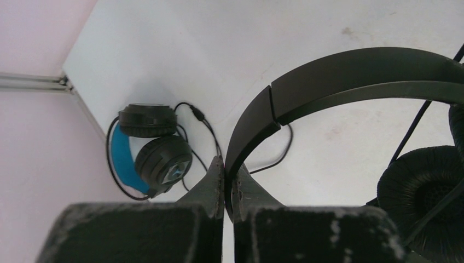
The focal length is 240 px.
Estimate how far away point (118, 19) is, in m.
0.500
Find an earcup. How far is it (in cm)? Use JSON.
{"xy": [134, 131], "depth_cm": 39.0}
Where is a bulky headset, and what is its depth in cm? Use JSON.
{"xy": [364, 74], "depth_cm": 7.6}
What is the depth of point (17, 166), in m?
0.455
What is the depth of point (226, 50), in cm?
40.7
